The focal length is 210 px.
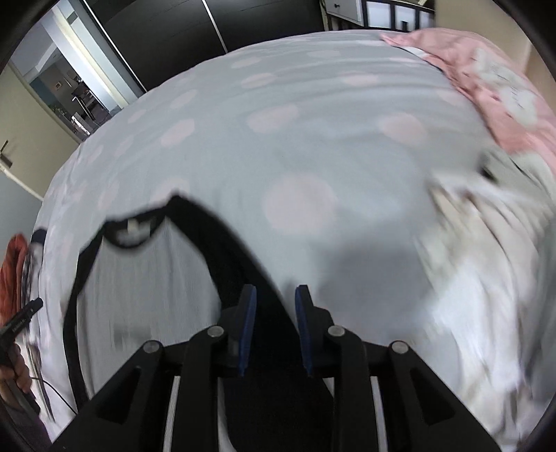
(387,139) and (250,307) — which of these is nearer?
(250,307)

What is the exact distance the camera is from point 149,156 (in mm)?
284

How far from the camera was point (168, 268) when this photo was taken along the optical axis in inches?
7.73

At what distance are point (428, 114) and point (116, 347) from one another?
1.612ft

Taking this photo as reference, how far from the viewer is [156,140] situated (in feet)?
0.98

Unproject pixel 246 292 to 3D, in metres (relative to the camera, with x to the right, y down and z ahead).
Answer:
(-0.015, 0.030, 0.108)

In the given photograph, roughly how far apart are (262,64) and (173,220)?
35.2cm

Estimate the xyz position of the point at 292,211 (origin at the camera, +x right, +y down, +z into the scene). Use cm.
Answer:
(1.5, -2.1, 18.8)

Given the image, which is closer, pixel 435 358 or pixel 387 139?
pixel 435 358

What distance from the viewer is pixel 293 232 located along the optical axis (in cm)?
18.0

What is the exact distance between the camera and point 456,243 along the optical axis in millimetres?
122

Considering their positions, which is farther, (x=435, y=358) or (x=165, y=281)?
(x=165, y=281)

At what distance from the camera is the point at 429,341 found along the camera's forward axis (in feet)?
0.39

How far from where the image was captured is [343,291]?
15.3cm

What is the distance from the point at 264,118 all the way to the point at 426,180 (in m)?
0.20

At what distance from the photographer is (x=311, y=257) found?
16.9 centimetres

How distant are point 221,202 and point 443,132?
0.922 feet
